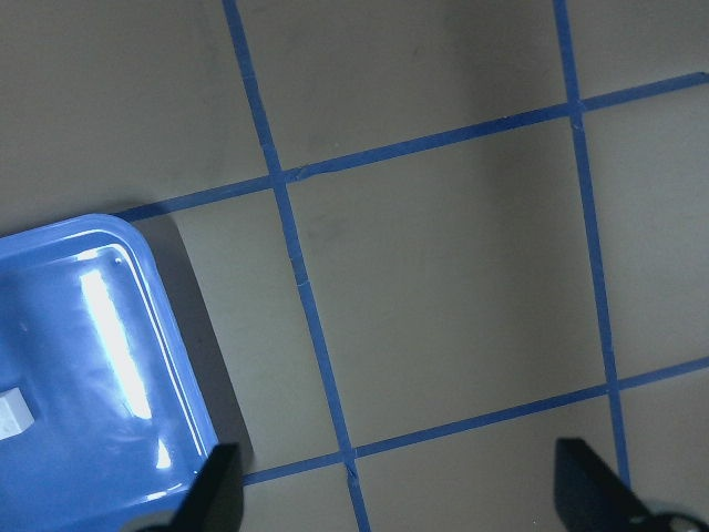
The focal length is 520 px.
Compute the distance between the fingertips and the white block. 366 mm
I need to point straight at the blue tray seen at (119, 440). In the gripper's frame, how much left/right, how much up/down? Left 209 mm and down 115 mm
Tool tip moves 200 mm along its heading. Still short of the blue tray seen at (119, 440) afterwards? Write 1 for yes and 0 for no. 1
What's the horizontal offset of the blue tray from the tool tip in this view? Left 209 mm
